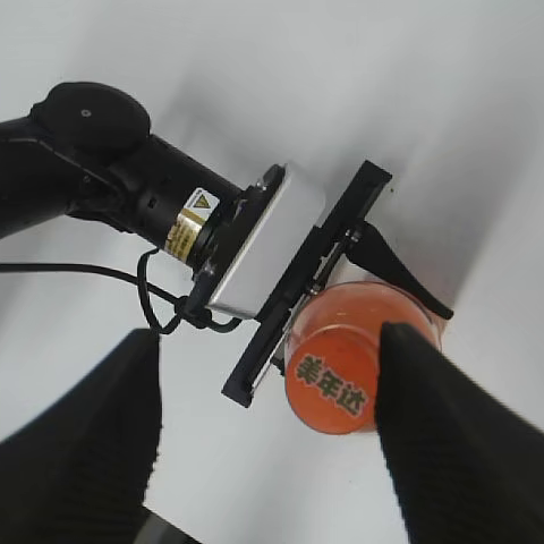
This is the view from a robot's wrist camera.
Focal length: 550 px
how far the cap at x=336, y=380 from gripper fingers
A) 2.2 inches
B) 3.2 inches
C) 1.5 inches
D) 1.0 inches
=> B) 3.2 inches
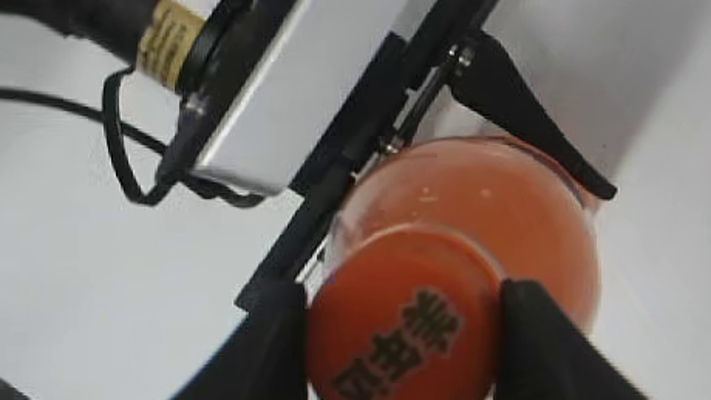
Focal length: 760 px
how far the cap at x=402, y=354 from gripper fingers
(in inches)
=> 0.3 inches
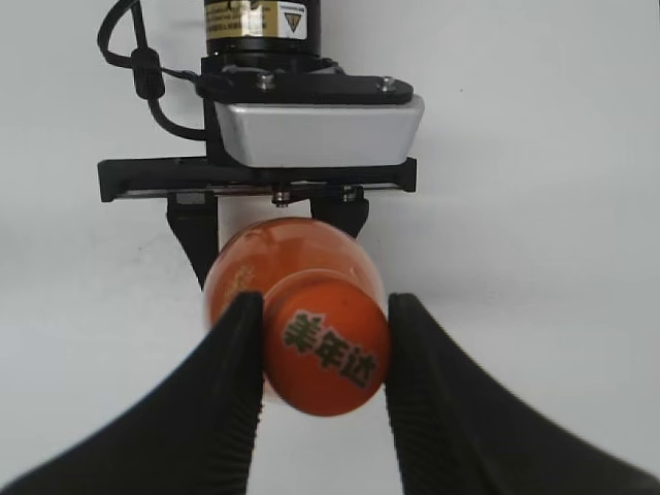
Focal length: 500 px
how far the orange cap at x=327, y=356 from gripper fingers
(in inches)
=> 0.5 inches
